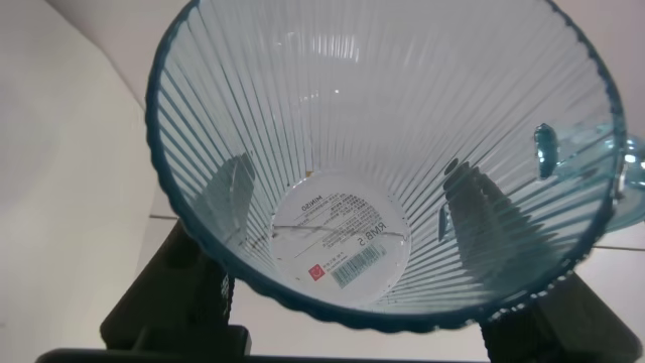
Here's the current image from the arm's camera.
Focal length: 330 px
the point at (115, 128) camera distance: 17 in
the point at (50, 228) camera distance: 13 in
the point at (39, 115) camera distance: 12 in
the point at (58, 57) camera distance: 13 in
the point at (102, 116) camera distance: 16 in
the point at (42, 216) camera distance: 13 in
